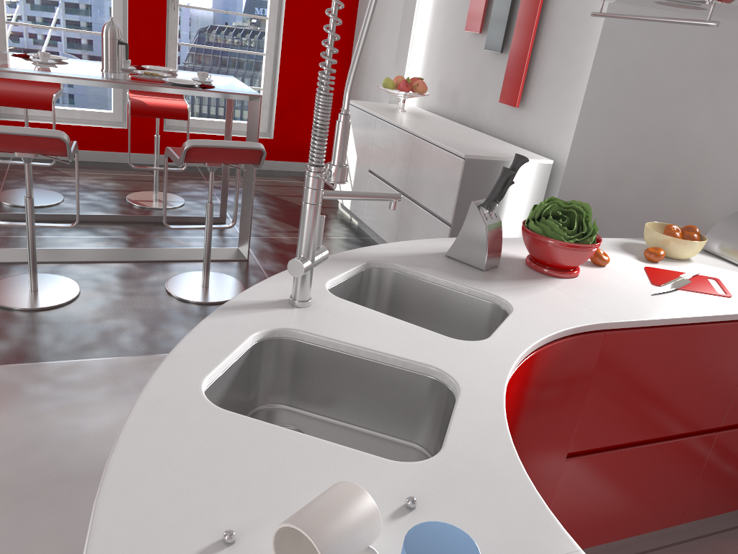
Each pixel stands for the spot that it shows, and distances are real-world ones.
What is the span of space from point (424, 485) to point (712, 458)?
153 centimetres

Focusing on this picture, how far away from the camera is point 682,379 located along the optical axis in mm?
1791

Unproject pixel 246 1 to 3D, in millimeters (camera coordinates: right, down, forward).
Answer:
(-1075, -2421, 5627)

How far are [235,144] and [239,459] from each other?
7.64 feet

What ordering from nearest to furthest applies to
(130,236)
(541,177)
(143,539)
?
(143,539) < (541,177) < (130,236)

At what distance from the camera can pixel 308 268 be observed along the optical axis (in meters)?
1.35

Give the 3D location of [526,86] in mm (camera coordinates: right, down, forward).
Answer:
(997, -1202, 4045)

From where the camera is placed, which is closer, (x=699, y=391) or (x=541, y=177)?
(x=699, y=391)

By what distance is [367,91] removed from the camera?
227 inches

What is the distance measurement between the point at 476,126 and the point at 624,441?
316 cm

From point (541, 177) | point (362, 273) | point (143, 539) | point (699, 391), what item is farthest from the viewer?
point (541, 177)

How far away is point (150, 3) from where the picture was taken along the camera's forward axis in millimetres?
5235

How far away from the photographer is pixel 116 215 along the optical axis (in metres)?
4.22

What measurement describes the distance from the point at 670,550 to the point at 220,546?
6.26ft

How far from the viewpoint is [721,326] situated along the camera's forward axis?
1.76m

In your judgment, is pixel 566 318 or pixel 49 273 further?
pixel 49 273

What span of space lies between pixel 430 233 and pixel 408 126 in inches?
30.5

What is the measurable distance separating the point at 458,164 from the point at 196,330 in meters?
2.55

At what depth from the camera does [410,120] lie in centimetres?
442

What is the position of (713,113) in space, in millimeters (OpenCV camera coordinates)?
(1416, -672, 2630)

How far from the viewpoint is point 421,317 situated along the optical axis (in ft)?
5.72

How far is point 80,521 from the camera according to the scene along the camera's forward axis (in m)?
1.88

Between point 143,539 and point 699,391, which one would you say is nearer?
point 143,539
